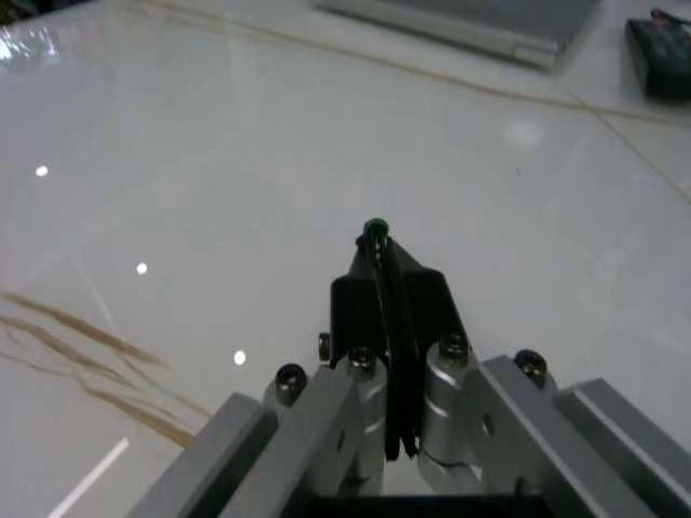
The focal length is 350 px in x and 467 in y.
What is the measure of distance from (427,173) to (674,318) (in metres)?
0.14

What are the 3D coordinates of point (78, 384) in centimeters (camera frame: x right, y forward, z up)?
(-12.4, 16.3, -4.4)

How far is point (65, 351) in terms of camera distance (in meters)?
0.17

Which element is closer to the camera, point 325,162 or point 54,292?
point 54,292

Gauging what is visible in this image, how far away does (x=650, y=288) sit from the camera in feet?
0.57

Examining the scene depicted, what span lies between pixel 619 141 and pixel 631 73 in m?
0.10

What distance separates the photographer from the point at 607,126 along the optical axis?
261 mm

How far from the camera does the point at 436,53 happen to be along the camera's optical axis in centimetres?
35.4

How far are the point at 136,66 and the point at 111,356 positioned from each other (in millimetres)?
310

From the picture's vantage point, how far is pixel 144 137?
0.29 meters

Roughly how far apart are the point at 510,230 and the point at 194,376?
7.08 inches

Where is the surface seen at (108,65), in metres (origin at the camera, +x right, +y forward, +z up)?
(-0.261, 0.387, 0.164)

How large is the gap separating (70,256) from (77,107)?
18.2 centimetres

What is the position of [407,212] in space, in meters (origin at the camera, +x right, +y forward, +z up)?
(0.041, 0.218, 0.023)

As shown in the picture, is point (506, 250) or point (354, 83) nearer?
point (506, 250)

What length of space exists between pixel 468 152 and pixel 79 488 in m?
0.26

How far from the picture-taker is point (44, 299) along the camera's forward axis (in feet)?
0.64

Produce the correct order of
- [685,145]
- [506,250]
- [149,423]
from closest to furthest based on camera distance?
[149,423] → [506,250] → [685,145]

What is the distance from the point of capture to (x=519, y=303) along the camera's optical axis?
0.17m

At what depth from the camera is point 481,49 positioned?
13.55 inches

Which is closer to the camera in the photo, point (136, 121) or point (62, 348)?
point (62, 348)

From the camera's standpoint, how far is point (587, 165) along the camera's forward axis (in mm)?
236

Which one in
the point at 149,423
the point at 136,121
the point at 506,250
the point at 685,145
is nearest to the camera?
the point at 149,423
